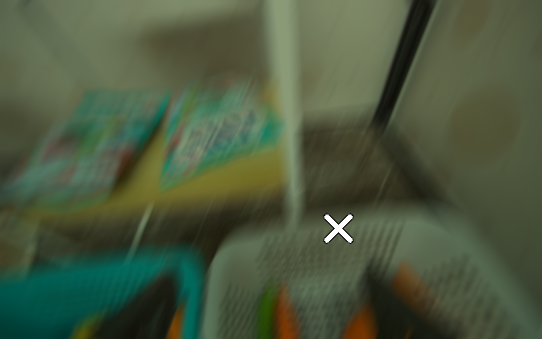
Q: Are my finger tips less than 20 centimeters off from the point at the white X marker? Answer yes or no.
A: Yes.
